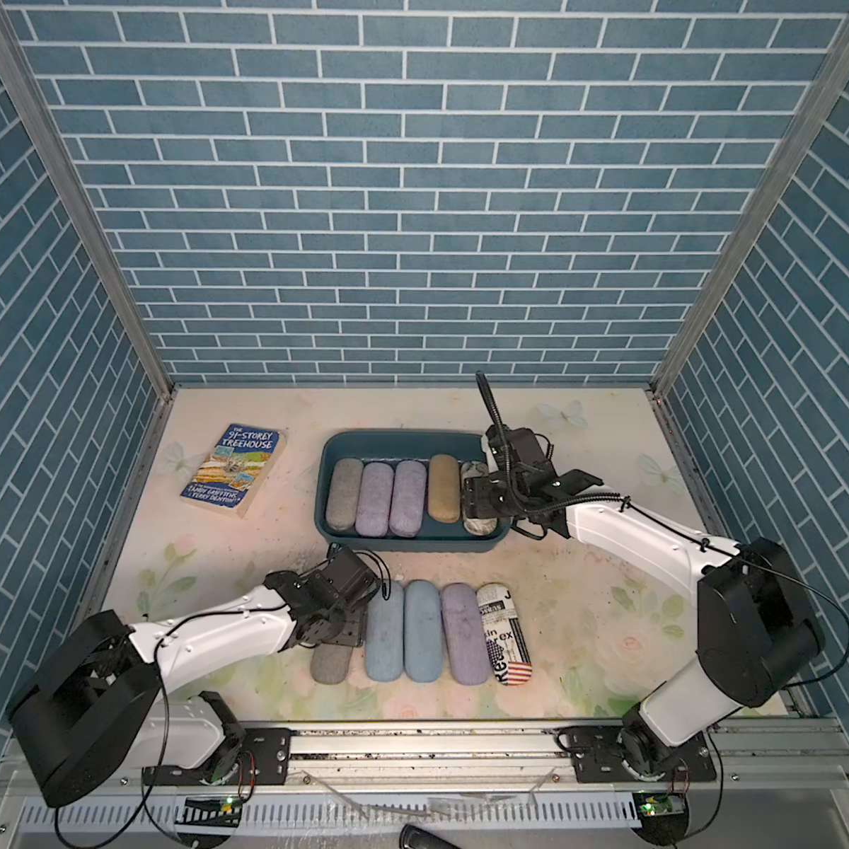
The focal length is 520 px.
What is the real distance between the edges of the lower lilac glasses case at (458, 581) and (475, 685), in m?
0.16
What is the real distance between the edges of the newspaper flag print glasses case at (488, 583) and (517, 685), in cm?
15.9
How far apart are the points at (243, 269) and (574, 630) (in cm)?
90.6
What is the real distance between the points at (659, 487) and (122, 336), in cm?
116.7
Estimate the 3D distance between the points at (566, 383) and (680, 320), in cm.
27.7
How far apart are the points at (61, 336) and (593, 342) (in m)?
1.06
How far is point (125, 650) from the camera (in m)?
0.46
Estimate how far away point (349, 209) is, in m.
0.93
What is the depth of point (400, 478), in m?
1.02
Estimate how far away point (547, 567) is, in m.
0.95
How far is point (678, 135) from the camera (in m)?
0.85
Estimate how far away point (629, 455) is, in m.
1.12
